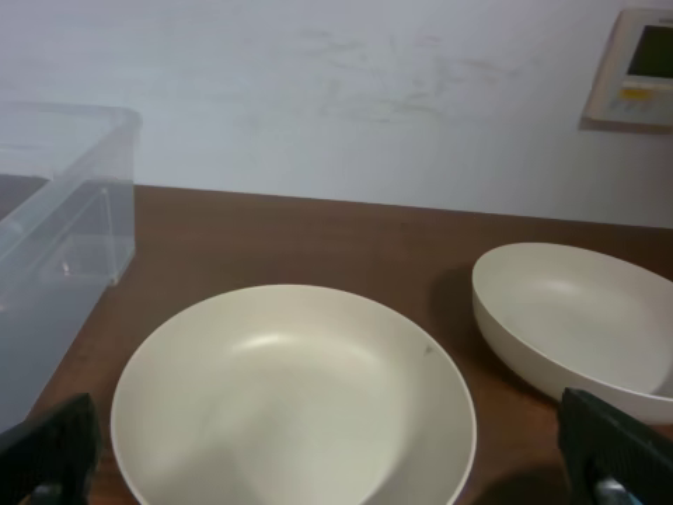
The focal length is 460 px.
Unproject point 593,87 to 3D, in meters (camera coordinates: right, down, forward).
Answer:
(0.318, -0.204, 0.572)

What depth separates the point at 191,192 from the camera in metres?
0.584

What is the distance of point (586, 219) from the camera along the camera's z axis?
659mm

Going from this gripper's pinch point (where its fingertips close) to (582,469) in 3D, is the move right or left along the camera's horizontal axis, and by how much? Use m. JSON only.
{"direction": "right", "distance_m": 0.049}

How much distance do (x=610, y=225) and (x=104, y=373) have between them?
653 mm

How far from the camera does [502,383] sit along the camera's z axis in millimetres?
347

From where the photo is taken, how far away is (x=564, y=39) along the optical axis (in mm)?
545

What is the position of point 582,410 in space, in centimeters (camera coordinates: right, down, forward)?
(4.5, 2.9, 8.4)

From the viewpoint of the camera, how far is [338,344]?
13.59 inches

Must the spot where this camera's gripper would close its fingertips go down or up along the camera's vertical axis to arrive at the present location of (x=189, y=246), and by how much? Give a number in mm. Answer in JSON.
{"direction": "up", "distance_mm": 41}

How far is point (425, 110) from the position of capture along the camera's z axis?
57.9cm

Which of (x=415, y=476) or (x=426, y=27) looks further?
(x=426, y=27)

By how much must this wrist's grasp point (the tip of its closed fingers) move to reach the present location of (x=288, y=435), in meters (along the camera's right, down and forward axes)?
(-0.026, 0.079, 0.187)

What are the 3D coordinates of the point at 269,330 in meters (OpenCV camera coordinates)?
(-0.051, 0.059, 0.343)

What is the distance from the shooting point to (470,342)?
385 millimetres

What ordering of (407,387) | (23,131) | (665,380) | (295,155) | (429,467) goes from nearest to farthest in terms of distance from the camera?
1. (429,467)
2. (407,387)
3. (665,380)
4. (23,131)
5. (295,155)

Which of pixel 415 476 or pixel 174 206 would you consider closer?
pixel 415 476

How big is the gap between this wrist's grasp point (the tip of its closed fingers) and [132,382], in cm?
19.4

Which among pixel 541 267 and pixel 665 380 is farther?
pixel 541 267

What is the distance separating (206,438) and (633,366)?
34.1 cm

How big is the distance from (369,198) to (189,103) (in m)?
0.265

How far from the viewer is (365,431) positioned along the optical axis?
0.957 feet

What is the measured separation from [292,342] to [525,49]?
17.83 inches

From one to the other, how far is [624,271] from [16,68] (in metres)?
0.711

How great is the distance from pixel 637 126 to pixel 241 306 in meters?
0.568

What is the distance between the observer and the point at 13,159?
1.356 ft

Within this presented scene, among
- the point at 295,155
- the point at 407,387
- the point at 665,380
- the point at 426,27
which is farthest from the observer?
the point at 295,155
